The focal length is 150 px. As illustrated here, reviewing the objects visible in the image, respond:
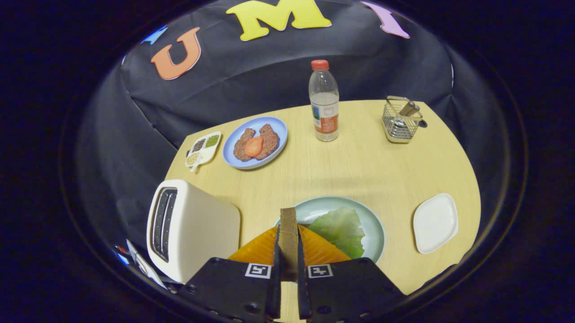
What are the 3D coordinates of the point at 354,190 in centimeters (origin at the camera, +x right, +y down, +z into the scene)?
(13.1, 6.3, 28.0)

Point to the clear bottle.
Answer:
(324, 101)

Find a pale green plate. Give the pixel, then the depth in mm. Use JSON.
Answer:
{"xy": [375, 224], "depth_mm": 206}

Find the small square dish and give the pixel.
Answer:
[435, 223]

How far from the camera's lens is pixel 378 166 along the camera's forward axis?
11.76 inches

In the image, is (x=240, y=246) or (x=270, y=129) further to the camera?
(x=270, y=129)

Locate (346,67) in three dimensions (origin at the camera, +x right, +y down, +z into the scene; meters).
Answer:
(0.226, -0.461, 0.428)

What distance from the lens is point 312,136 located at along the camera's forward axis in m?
0.407

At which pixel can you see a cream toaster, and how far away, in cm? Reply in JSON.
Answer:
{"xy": [193, 229], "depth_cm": 14.9}

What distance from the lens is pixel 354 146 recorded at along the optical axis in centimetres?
35.3

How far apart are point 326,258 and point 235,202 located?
0.987 ft

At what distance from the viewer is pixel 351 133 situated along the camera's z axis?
382 mm

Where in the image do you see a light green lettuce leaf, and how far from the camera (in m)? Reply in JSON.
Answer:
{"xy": [343, 231], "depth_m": 0.211}

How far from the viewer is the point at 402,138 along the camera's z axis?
0.301 meters

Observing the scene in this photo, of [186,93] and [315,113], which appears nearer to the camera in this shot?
[315,113]

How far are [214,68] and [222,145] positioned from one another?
1.364 ft

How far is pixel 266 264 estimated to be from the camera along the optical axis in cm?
6.8

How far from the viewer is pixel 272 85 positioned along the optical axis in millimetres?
529

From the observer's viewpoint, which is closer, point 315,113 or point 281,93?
point 315,113

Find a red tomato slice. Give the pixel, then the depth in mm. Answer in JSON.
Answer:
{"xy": [254, 146], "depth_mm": 388}

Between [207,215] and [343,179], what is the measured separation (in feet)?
0.915

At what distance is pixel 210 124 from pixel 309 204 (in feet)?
2.329

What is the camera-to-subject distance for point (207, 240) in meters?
0.166
